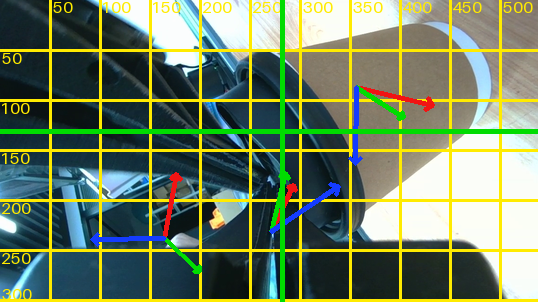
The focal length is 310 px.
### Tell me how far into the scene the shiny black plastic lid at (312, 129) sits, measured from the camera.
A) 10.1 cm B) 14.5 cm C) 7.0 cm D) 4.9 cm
A

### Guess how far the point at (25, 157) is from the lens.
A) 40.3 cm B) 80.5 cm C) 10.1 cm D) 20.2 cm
C

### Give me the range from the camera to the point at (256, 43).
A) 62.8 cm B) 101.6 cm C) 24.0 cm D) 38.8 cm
D

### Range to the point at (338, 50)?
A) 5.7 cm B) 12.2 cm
B

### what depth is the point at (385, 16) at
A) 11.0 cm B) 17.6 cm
B

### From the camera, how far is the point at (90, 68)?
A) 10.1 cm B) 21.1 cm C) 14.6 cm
A

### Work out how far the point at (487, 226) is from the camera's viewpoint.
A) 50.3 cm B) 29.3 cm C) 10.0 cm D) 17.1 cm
D

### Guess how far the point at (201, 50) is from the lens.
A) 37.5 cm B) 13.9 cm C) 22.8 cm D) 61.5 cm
D

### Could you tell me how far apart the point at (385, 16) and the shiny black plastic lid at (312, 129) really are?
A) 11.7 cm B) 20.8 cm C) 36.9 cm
A

